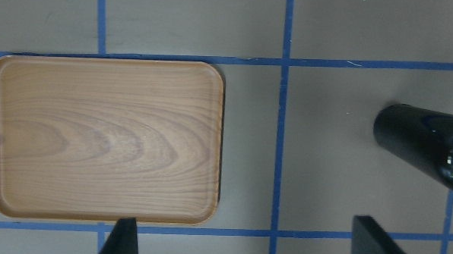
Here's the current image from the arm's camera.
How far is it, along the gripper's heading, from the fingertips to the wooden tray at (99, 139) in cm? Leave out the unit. 31.8
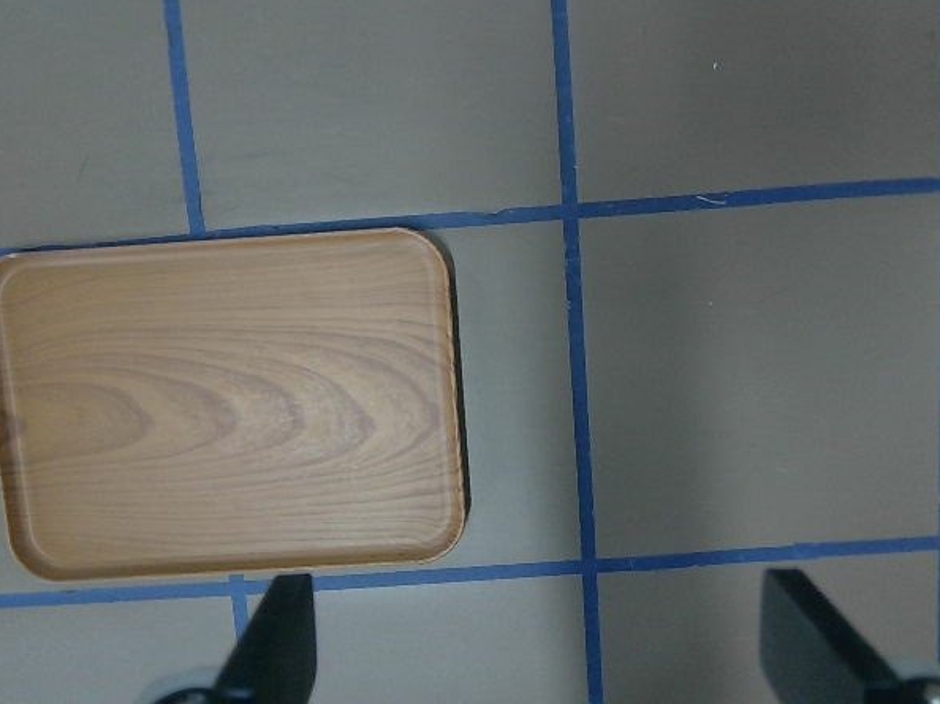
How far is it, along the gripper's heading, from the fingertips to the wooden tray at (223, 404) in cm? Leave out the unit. 33.0
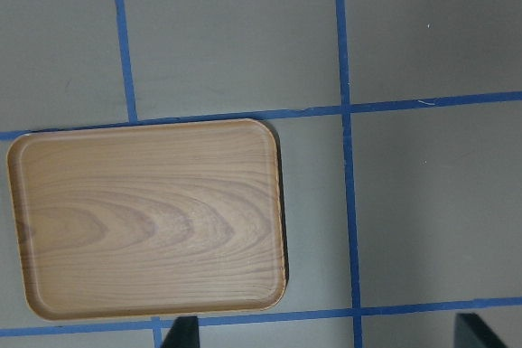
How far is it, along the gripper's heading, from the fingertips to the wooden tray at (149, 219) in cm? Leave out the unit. 33.0
